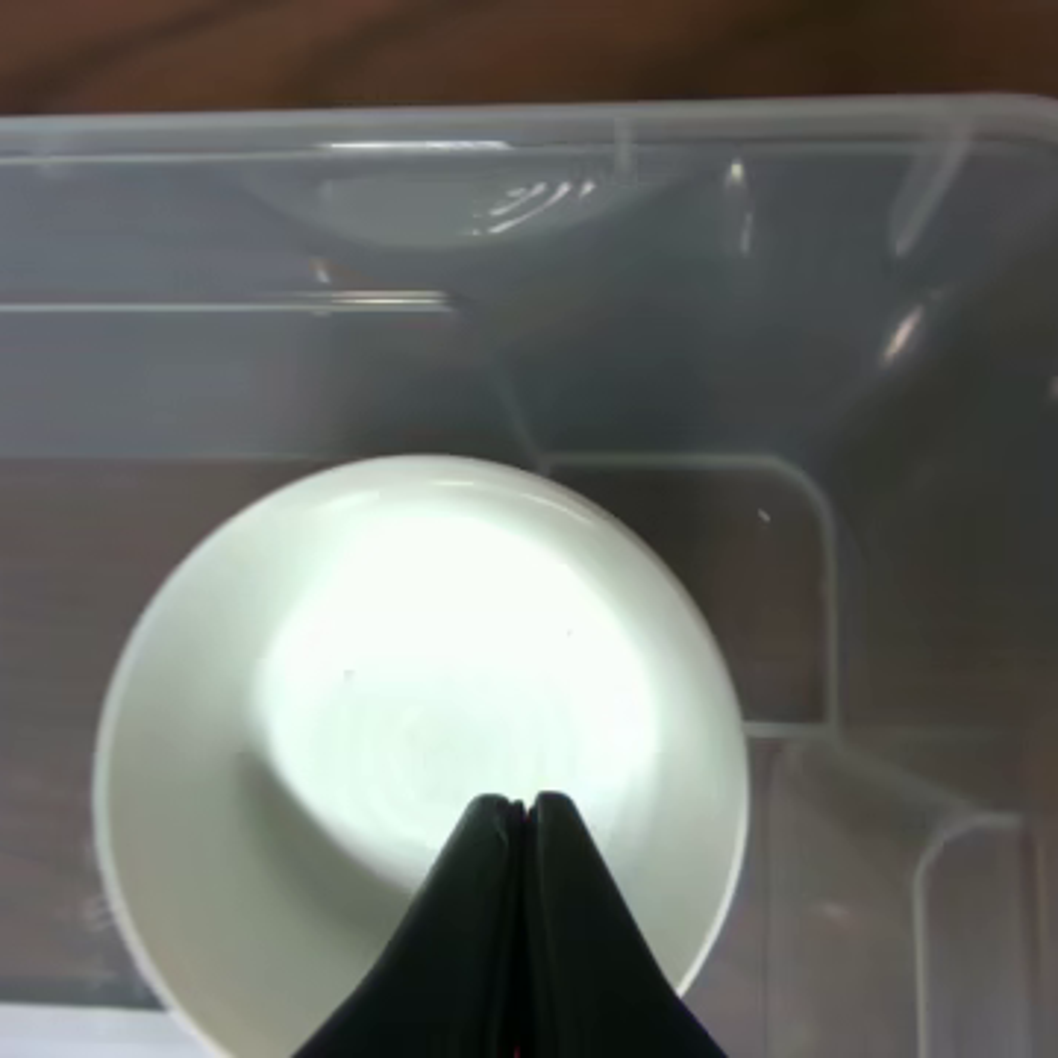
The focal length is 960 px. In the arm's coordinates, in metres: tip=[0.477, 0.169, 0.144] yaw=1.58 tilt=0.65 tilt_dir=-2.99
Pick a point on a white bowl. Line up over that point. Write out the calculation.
White bowl: pixel (307, 645)
Spot straight below the gripper: (575, 787)
Error right in the picture: about -0.054 m
Error up in the picture: about 0.031 m
Picture right, in the arm's axes = (cos(yaw), sin(yaw)) = (cos(1.58), sin(1.58)) = (-0.009, 1.000)
Picture up, in the arm's axes = (-sin(yaw), cos(yaw)) = (-1.000, -0.009)
Move = error right * picture right + error up * picture up = -0.054 * (-0.009, 1.000) + 0.031 * (-1.000, -0.009) = (-0.031, -0.054) m
New position = tip + move = (0.477, 0.169) + (-0.031, -0.054) = (0.446, 0.115) m
Distance to move = sqrt((-0.031)^2 + (-0.054)^2) = 0.062 m
Lined up already (within 0.02 m)? 0.062 >= 0.02, so no
